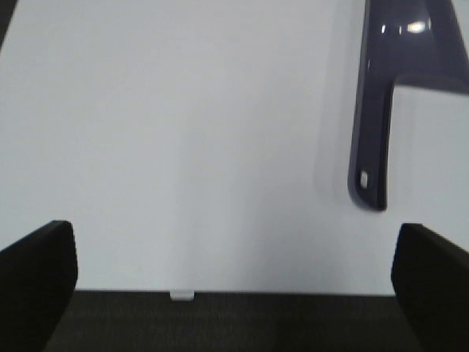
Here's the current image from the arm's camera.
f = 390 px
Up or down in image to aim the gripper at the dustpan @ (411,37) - up
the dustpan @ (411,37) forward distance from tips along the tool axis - 32 cm
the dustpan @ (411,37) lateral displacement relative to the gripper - right by 18 cm
